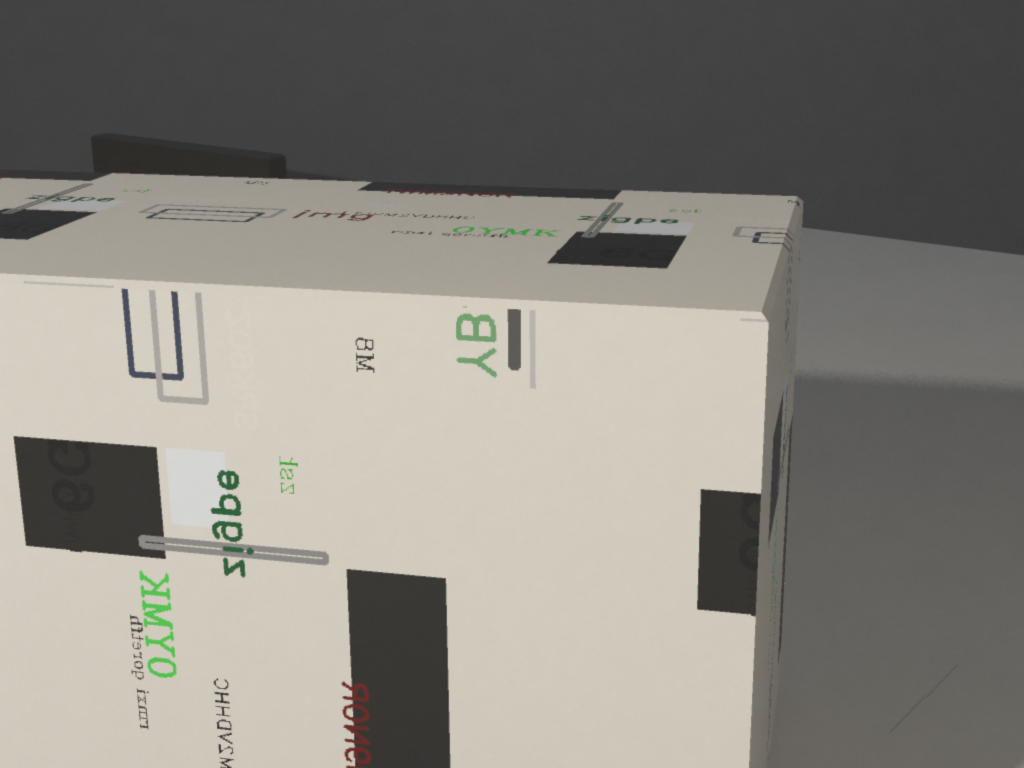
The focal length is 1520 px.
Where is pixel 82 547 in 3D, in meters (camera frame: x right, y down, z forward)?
(-0.050, 0.019, 0.176)

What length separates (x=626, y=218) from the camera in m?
0.20

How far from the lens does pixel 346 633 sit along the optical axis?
0.562ft

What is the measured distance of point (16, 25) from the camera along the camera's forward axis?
9.721 feet

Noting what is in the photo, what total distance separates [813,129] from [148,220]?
2740mm

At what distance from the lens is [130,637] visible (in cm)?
17.8

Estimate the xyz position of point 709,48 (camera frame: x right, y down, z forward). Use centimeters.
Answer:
(36.5, -62.1, 280.9)

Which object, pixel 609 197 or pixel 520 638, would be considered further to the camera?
pixel 609 197

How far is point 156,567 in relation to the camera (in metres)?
0.17

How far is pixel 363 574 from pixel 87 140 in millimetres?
3007

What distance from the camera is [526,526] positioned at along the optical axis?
6.39 inches

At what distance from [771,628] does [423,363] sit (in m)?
0.07

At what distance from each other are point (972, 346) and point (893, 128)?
2.51 metres

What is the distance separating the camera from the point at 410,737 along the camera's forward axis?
0.569 feet

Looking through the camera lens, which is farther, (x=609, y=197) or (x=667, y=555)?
(x=609, y=197)

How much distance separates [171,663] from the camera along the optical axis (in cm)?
17.8

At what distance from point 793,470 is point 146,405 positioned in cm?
18.4

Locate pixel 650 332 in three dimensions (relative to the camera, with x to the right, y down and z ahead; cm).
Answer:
(1.4, -0.5, 15.3)

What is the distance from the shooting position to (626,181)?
2.90 m

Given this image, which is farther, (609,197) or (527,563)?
(609,197)
